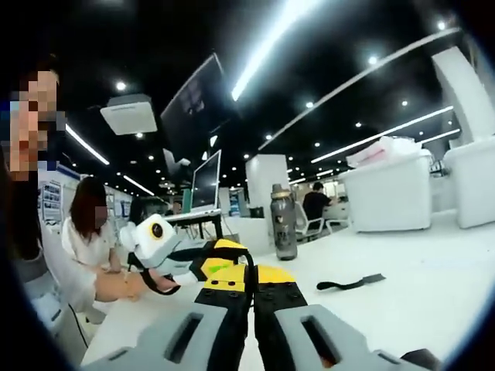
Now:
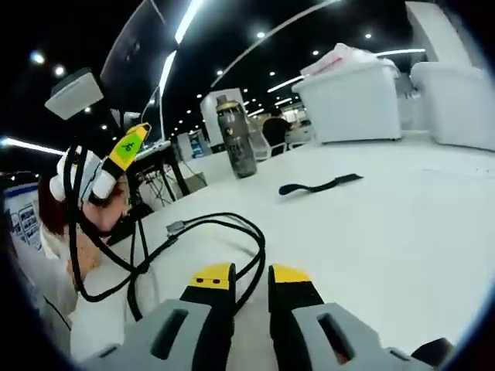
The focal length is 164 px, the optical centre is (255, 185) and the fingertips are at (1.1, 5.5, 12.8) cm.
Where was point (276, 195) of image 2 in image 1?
[314, 288]
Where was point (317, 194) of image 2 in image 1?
[346, 290]
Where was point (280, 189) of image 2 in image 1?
[318, 285]
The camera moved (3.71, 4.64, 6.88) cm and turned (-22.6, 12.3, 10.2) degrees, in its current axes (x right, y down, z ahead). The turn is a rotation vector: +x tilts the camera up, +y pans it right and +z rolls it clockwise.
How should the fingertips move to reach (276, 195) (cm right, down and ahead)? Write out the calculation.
In image 1: (314, 288)
Lens distortion: too large to triangulate
Depth ≈ 27.2 cm
Right of the camera = (x - centre x) × depth / focal length = (276 - 255) × 27.2 / 164 = 3.5 cm
Down from the camera = (y - centre y) × depth / focal length = (195 - 185) × 27.2 / 164 = 1.7 cm
From the fingertips = (right, down, depth) - fingertips = (3.5, 1.7, 27.2) - (1.1, 5.5, 12.8) = (2.4, -3.8, 14.4) cm
If I closed now, would that point be between the fingertips? no
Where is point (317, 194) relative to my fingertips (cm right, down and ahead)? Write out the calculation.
In image 1: (346, 290)
Lens distortion: too large to triangulate
Depth ≈ 22.9 cm
Right of the camera ≈ 9.1 cm
Down from the camera ≈ 1.3 cm
From the fingertips = (right, down, depth) - fingertips = (9.1, 1.3, 22.9) - (1.1, 5.5, 12.8) = (8.0, -4.2, 10.1) cm
If I closed now, would that point be between the fingertips? no
